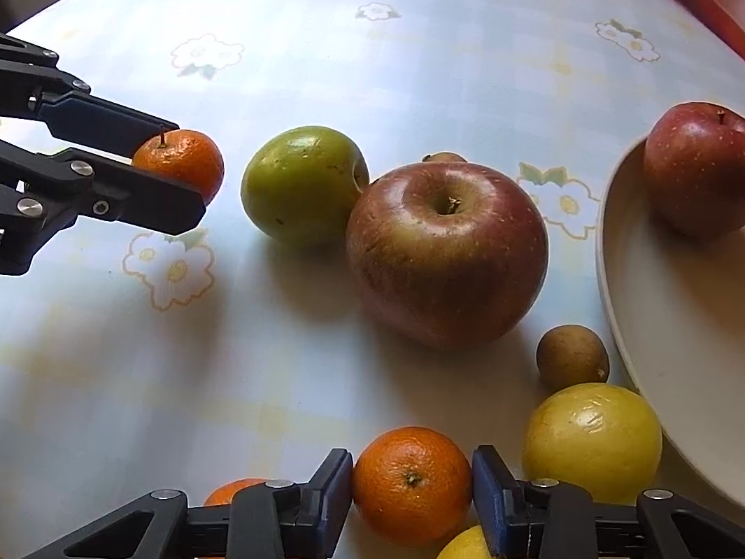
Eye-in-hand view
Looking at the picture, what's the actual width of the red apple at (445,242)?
About 2.5 inches, judging by the image.
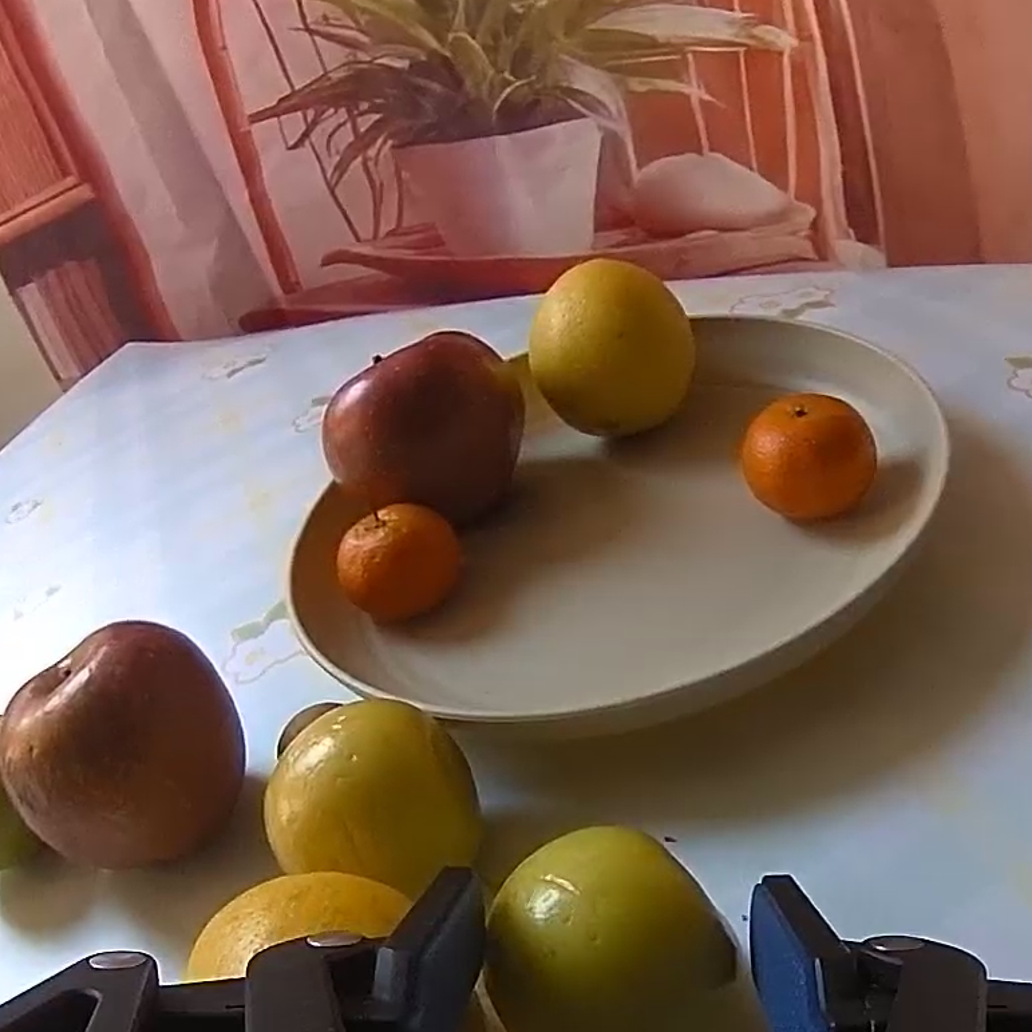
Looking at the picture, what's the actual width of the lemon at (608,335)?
About 2.1 inches, judging by the image.
